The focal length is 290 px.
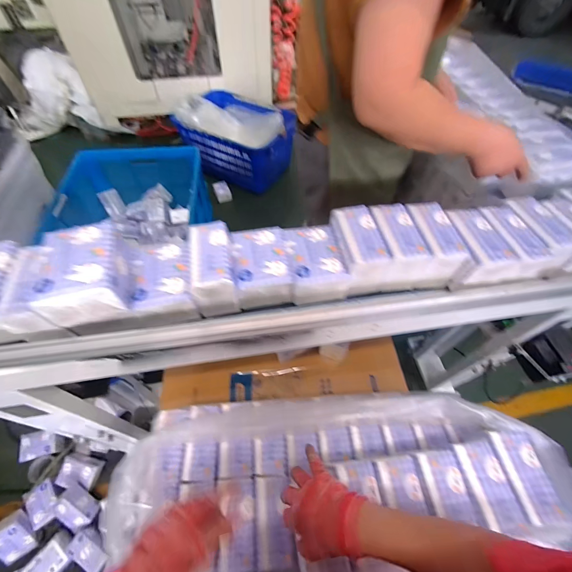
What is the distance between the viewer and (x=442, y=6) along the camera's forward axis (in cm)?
40.0

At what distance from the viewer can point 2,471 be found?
1.26m

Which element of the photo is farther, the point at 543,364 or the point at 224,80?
the point at 224,80

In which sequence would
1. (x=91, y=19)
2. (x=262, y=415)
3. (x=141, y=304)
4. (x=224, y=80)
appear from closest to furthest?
(x=141, y=304) → (x=262, y=415) → (x=91, y=19) → (x=224, y=80)

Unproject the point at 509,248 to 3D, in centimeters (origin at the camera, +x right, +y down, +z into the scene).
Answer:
(34.3, -5.8, 44.2)

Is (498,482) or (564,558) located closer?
(564,558)

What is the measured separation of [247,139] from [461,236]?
1.93m

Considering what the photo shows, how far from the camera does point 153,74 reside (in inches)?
83.78

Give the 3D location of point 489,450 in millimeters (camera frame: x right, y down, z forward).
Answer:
(316, 256, 446)

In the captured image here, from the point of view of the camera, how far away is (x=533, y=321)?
69.3 cm

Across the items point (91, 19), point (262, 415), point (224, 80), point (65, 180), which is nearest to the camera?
point (262, 415)

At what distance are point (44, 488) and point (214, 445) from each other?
93.2cm

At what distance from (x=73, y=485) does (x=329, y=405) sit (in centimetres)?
103.2

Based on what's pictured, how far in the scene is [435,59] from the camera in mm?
578

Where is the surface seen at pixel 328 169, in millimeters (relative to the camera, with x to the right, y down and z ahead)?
(101, -278, 684)

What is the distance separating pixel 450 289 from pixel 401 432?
0.28 metres

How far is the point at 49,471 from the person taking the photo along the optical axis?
103.1 cm

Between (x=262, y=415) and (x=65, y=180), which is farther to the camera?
(x=65, y=180)

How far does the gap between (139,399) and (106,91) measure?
1.98m

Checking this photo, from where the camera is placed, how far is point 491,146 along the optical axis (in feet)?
1.68

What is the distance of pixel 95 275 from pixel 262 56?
2155 millimetres

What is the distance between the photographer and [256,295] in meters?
0.45

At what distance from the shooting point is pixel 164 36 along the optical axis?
2099 mm
